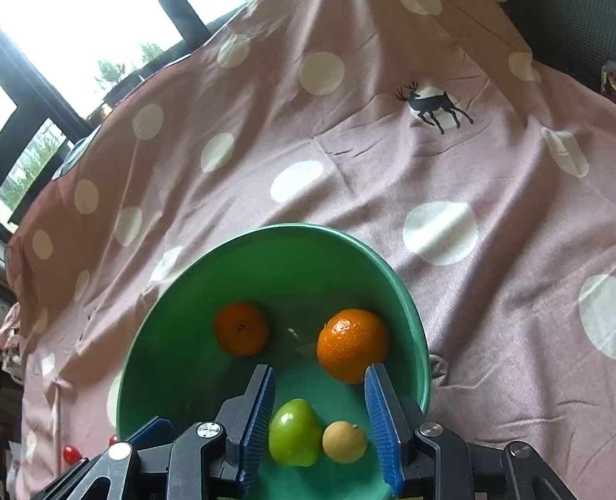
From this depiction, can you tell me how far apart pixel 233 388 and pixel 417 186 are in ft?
0.786

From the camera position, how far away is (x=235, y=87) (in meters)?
0.449

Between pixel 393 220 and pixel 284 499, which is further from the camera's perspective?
pixel 393 220

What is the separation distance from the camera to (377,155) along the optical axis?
1.077 feet

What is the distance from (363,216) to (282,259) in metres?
0.100

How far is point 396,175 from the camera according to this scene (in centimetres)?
28.2

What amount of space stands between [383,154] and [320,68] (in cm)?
18.5

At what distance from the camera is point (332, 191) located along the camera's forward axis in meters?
0.310

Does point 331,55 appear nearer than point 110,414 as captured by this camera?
No

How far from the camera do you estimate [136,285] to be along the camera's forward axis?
0.387 meters

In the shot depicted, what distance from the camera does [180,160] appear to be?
18.36 inches

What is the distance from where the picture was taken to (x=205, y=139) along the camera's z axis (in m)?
0.462

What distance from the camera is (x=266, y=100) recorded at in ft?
1.431

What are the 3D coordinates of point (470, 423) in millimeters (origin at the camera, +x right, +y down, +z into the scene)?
(95, 98, 140)

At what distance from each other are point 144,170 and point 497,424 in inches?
22.92

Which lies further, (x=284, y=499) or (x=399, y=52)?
(x=399, y=52)

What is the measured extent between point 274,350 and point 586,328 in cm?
23.4

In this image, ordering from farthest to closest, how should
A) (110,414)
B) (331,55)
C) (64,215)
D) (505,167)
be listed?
(64,215)
(331,55)
(110,414)
(505,167)

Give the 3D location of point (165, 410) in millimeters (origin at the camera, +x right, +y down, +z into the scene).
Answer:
(-111, 117, 193)

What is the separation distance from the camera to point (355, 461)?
0.151m

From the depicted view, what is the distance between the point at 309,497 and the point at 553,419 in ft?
0.525

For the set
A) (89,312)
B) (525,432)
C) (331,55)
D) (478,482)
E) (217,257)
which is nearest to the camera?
(478,482)

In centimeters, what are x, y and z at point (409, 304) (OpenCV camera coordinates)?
(4.3, 2.2, 12.2)
